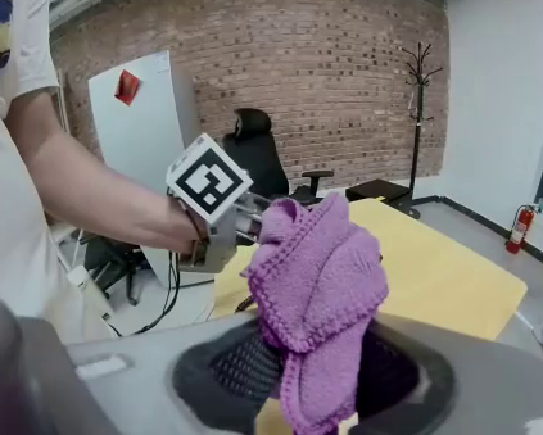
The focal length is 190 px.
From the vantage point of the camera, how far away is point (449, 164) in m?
1.625

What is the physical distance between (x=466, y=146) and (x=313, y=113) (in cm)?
171.5

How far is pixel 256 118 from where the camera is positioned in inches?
43.18

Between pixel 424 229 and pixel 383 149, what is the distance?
5.046ft

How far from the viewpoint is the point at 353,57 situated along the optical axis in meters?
1.269

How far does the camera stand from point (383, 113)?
1.496 metres

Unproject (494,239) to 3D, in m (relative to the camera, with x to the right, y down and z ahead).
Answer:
(2.080, 0.229, 1.083)

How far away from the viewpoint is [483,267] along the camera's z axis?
0.274 metres

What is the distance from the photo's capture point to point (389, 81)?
135.2cm

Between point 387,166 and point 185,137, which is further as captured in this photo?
point 387,166

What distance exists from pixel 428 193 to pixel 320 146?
1.537 metres

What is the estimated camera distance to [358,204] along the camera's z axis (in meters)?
0.673

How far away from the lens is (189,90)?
3.928 feet

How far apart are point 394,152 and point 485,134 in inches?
39.32

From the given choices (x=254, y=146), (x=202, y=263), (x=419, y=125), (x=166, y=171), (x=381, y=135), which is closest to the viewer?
(x=202, y=263)

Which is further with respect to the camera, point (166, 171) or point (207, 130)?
point (207, 130)

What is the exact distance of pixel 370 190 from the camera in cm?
133.8

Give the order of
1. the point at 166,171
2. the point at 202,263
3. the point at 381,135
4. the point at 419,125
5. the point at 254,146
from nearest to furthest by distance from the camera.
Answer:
1. the point at 202,263
2. the point at 166,171
3. the point at 254,146
4. the point at 419,125
5. the point at 381,135

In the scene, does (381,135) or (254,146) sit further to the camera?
(381,135)

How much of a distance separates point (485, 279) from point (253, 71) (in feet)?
5.844

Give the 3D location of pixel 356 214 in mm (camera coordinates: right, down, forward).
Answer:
(285, -8, 613)

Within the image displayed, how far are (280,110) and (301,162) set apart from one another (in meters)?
0.476

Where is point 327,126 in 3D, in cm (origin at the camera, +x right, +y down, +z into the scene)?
(47.0, -80.5, 154.7)
